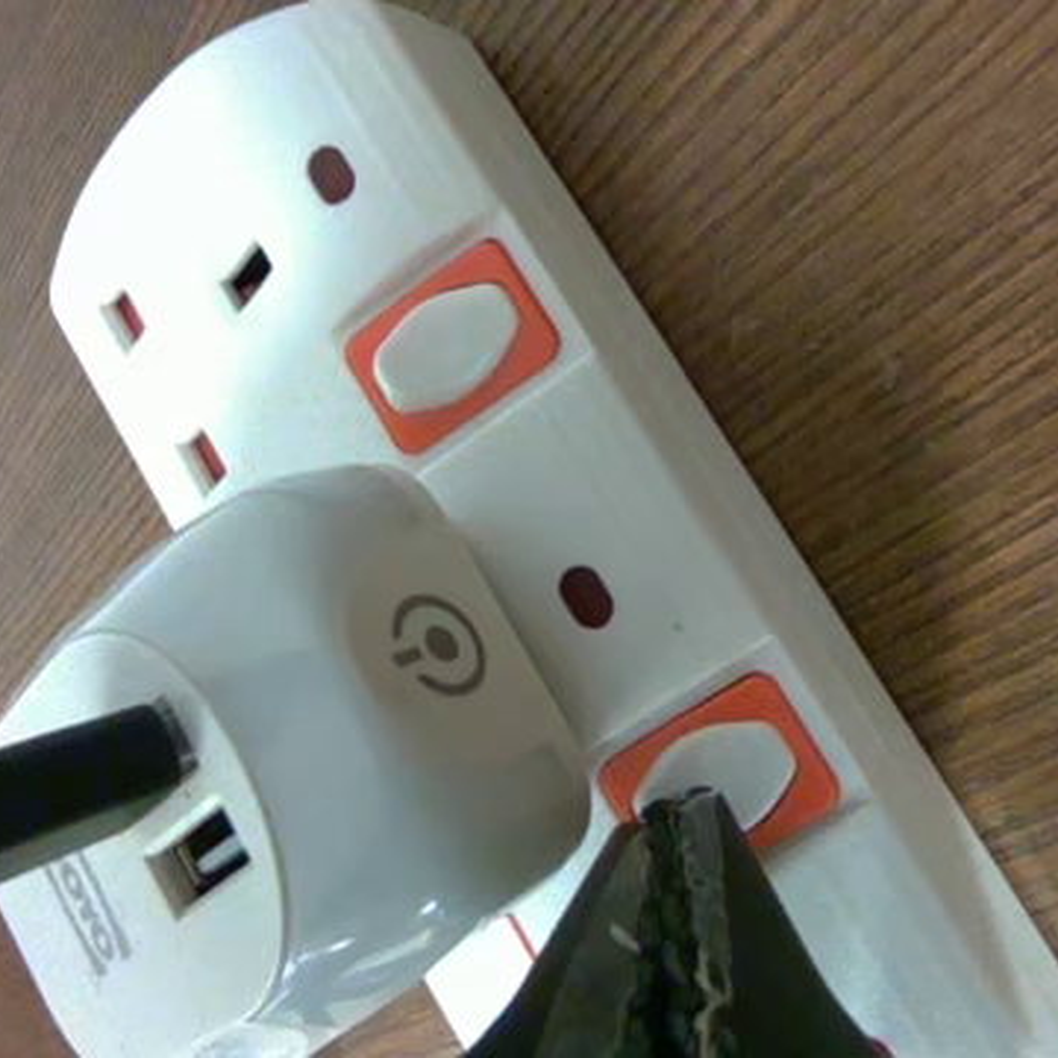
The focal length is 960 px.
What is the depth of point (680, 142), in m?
0.110
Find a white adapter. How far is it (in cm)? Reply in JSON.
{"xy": [374, 809], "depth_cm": 7.3}
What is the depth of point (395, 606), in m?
0.079
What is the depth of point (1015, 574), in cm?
10.2
